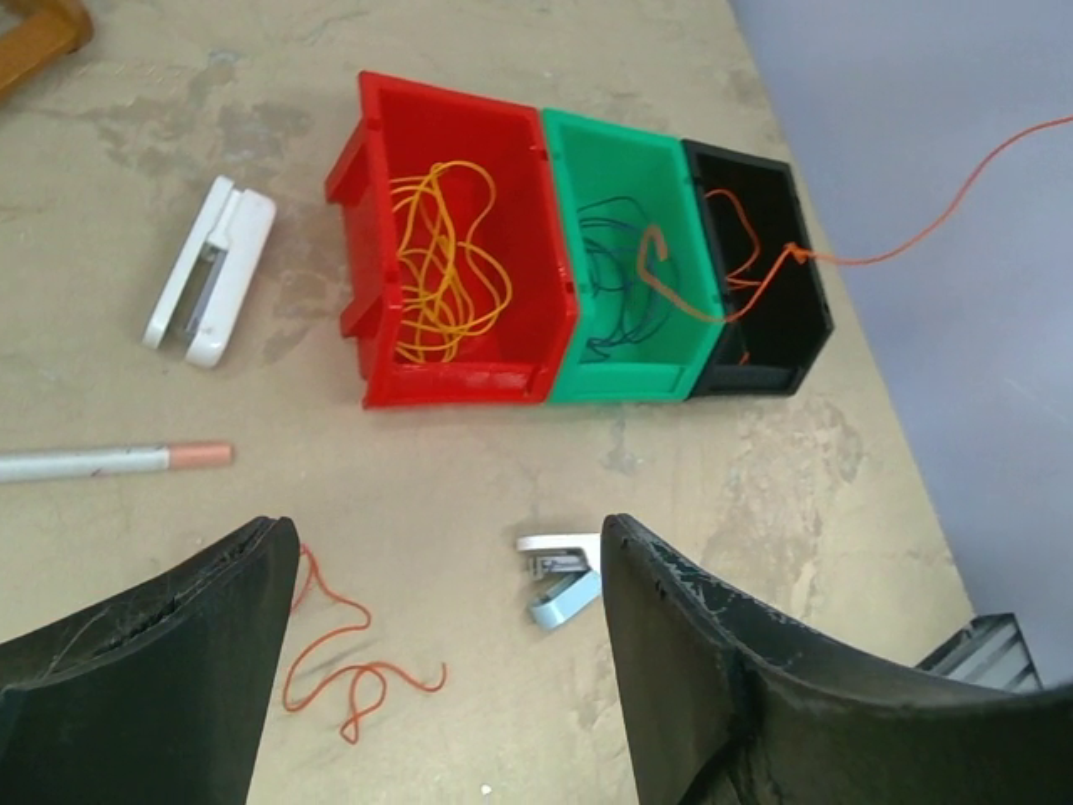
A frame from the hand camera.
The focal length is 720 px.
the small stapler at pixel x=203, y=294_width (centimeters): 4
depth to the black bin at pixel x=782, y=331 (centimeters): 57
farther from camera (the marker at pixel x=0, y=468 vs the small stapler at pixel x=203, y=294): small stapler
